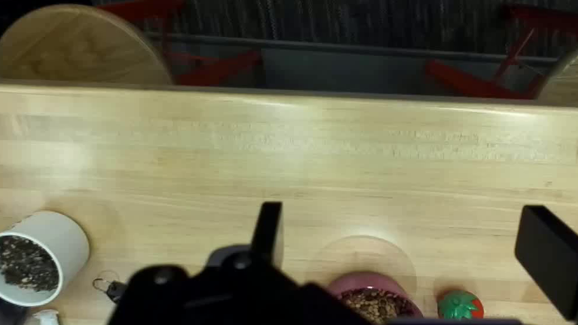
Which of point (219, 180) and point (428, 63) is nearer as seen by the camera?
point (219, 180)

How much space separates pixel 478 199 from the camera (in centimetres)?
41.2

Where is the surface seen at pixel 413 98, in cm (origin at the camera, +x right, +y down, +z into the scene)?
(11.9, -6.0, 40.1)

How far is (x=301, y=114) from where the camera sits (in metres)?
0.406

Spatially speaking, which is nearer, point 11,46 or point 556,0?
point 11,46

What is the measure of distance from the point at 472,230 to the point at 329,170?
0.521 feet

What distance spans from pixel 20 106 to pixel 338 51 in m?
0.983

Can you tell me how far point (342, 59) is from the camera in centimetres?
129.2

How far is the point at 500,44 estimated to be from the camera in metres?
1.231

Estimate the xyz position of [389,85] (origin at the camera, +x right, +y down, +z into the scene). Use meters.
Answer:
(0.308, -0.235, 1.296)

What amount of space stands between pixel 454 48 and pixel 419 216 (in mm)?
981

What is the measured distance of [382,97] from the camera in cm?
40.0

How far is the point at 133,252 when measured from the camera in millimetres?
471

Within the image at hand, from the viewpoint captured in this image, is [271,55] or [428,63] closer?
[428,63]

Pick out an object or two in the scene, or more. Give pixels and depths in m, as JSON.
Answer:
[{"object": "table", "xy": [323, 161], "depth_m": 0.418}, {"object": "strawberry", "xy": [460, 305], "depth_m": 0.412}]

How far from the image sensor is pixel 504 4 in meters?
1.198

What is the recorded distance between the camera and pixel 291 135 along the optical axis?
41.4 cm

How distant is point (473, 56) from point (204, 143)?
3.545 feet
